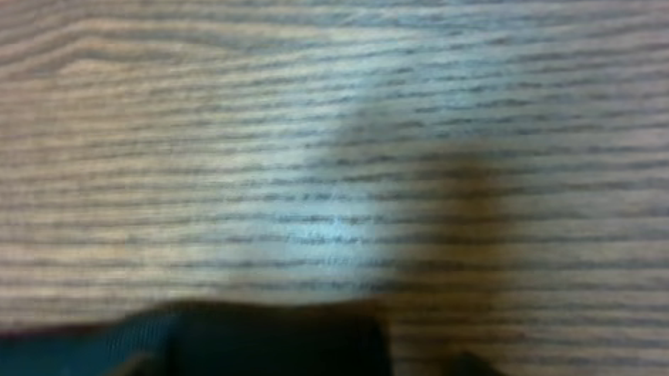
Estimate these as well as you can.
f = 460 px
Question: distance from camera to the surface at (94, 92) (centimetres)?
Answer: 11.4

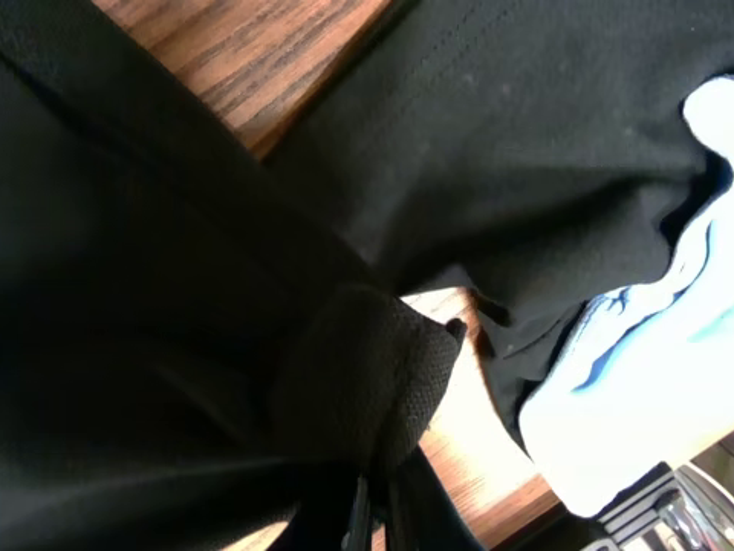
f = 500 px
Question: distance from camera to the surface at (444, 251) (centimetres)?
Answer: 16.3

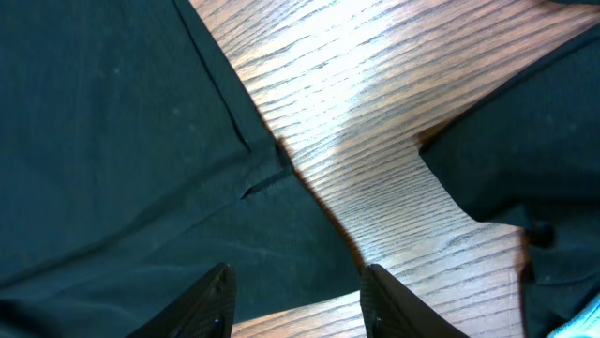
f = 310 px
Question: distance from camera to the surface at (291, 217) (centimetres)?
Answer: 21.8

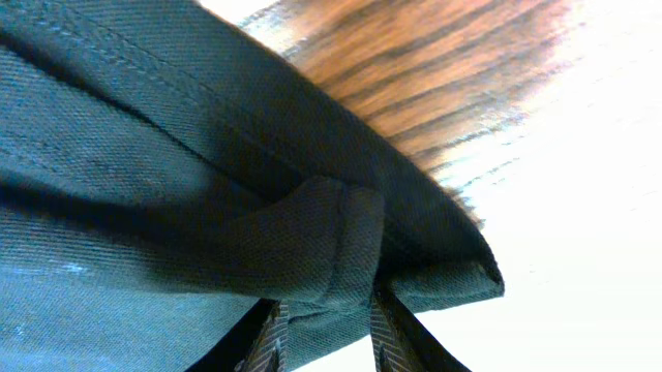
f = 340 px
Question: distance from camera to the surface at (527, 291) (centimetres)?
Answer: 10.3

